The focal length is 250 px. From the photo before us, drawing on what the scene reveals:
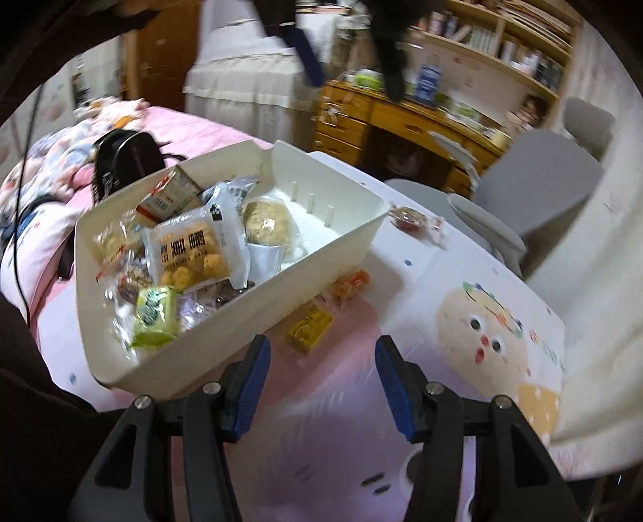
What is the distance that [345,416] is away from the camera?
198mm

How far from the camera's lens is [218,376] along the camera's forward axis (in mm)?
202

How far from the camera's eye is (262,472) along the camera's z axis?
6.09 inches

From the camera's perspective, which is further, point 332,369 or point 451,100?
point 451,100

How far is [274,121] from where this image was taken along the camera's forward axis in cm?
132.0

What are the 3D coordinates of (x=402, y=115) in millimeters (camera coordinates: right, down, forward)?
(388, -776, 956)

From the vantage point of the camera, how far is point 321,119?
122.0cm

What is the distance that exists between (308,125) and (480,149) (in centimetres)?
103.1

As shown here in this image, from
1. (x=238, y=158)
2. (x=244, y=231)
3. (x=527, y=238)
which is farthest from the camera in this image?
(x=527, y=238)

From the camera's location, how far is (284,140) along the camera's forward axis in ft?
4.484

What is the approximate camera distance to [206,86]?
144.6 centimetres

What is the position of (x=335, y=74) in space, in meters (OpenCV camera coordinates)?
(0.085, -1.256, 1.146)

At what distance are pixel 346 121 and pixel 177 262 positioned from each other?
1.288 m

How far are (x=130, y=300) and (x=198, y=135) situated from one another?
92.9 centimetres

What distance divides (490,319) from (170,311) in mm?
386

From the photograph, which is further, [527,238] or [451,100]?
[451,100]

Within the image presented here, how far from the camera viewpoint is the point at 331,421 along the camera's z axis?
0.193m
